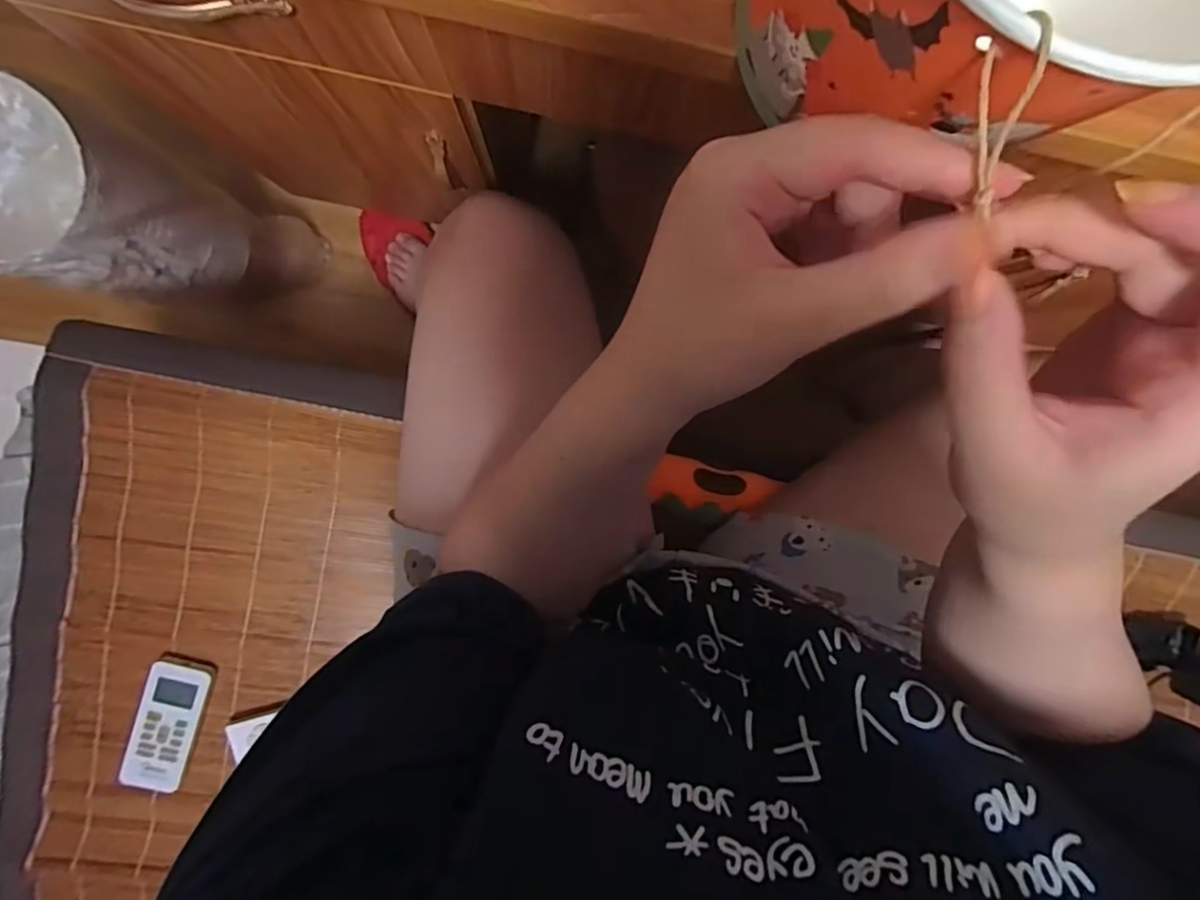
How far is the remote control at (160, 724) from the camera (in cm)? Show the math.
Opposite edges: (186, 656), (144, 790)
Actual size across the line of sight ≈ 14.0 cm
Apparent size = sqrt((186 - 144)^2 + (790 - 656)^2) = 140 px
Focal length ≈ 620 px
Depth = focal length * actual size / apparent size = 620 * 14.0 / 140 = 62.0 cm
